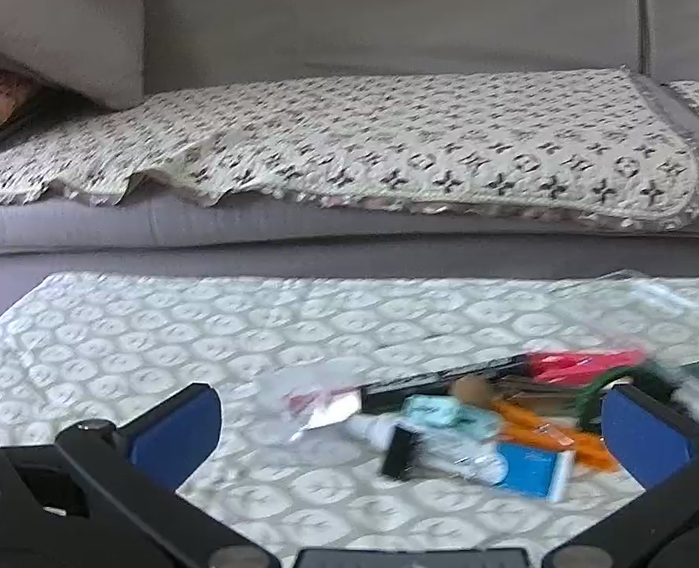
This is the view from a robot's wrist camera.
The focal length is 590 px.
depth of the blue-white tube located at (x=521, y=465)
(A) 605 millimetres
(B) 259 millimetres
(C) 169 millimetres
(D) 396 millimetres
B
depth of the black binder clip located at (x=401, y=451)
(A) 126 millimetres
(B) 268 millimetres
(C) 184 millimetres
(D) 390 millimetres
B
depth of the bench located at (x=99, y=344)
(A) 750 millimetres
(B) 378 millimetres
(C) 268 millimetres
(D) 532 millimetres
B
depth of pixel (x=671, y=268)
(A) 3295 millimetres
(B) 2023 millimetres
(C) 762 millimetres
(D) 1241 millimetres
C
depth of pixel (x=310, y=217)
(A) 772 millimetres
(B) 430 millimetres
A
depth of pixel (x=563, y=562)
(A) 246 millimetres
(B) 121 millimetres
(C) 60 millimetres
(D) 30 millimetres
C
